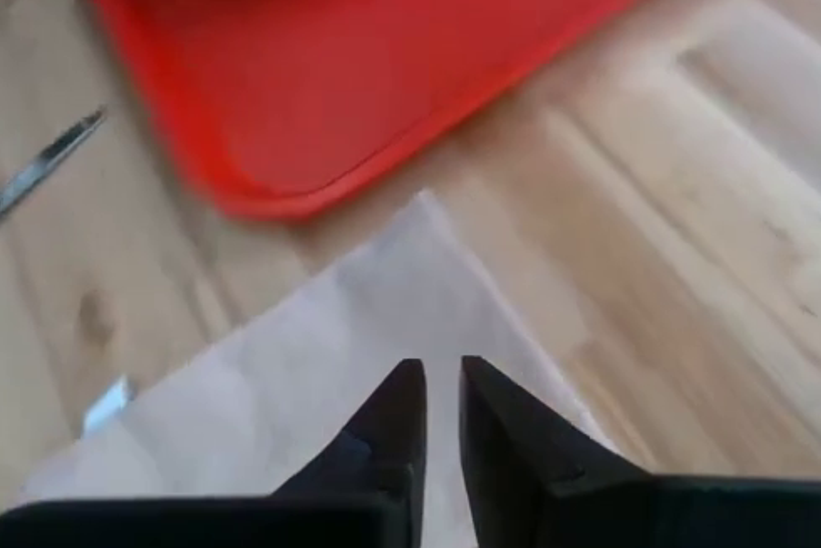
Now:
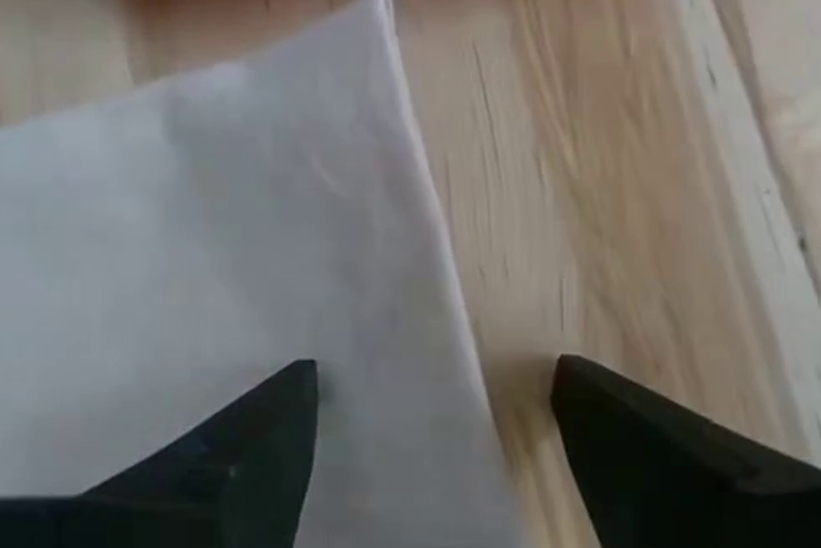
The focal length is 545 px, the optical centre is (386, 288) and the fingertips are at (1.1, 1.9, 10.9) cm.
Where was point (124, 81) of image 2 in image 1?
[306, 274]
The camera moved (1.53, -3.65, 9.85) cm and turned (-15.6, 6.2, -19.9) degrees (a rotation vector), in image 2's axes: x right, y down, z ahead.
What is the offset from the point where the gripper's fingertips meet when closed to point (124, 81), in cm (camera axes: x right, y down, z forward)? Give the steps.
Match in image 1: (306, 274)
Lens distortion: small
With the camera's turn undone = (306, 274) rotated by (15.6, -6.2, 19.9) degrees = (277, 82)
Parallax in x = 277 - 124 = 153 px
Pixels from centre = 277 - 386 = -109 px
Depth = (focal length * move right - pixels from centre * move ahead) / parallax = (545 * 1.53 - (-109) * 9.85) / 153 = (833.85 - (-1073.65)) / 153 = 1907.5 / 153 = 12.5 cm
Right of the camera = (x - centre x) * depth / focal length = (124 - 386) * 12.5 / 545 = -6.0 cm
Down from the camera = (y - centre y) * depth / focal length = (81 - 288) * 12.5 / 545 = -4.7 cm
From the fingertips = (right, down, depth) - fingertips = (-6.0, -4.7, 12.5) - (1.1, 1.9, 10.9) = (-7.1, -6.6, 1.6) cm
Would the fingertips close on that exact spot? no
